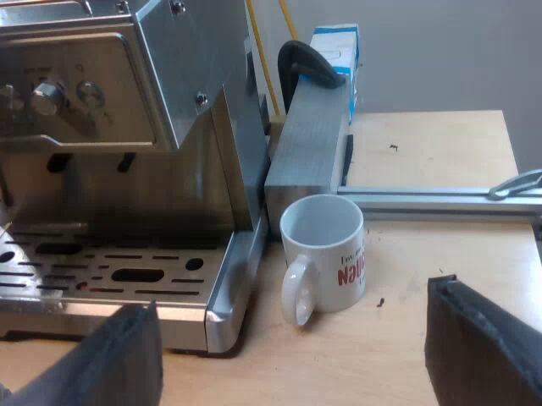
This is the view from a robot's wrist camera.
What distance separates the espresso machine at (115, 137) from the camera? 37.9 cm.
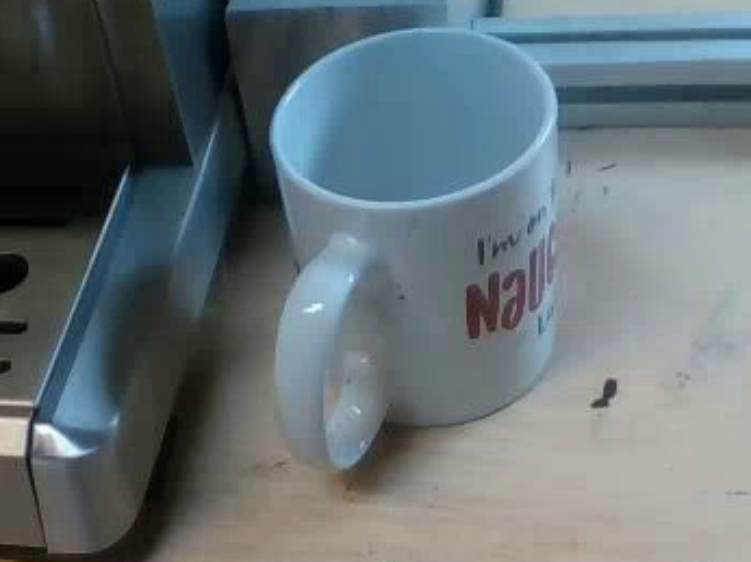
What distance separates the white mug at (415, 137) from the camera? 42.3 cm.
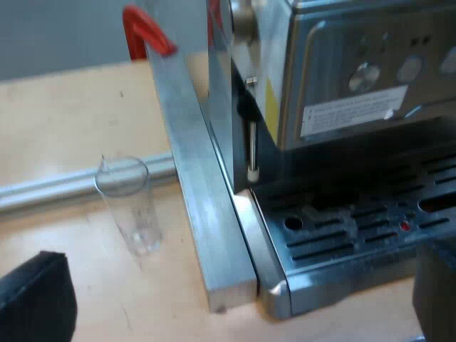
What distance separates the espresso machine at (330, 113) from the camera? 27.1 cm.
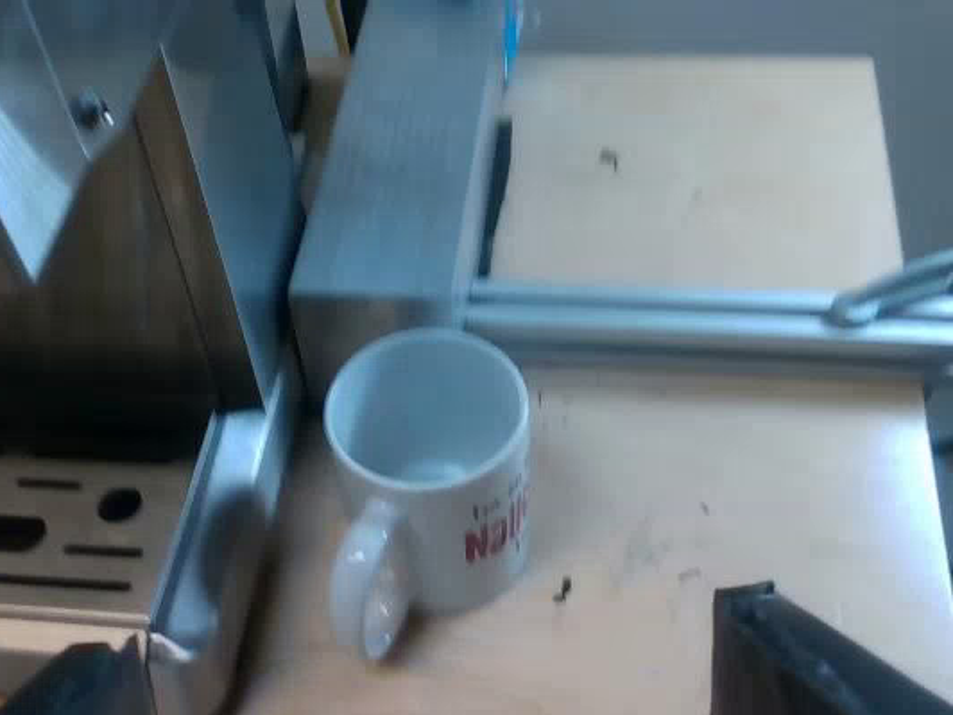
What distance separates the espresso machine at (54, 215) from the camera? 30.3 cm.
